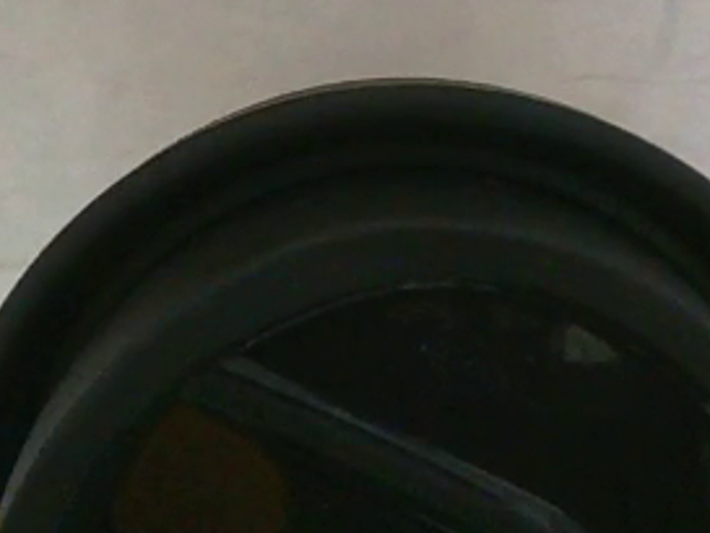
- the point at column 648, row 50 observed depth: 0.192 m.
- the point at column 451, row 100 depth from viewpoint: 0.084 m.
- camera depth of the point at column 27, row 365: 0.093 m.
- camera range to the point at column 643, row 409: 0.078 m.
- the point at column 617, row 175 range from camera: 0.084 m.
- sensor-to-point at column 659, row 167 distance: 0.084 m.
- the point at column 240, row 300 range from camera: 0.074 m.
